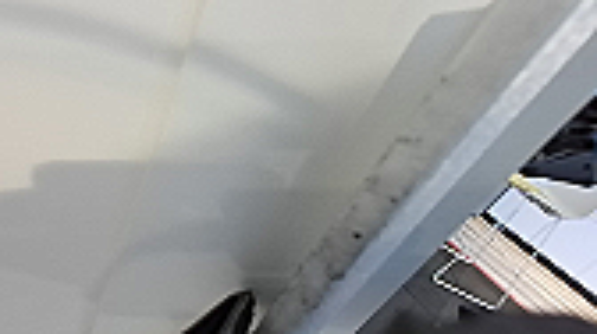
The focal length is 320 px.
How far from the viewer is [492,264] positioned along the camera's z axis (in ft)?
8.31
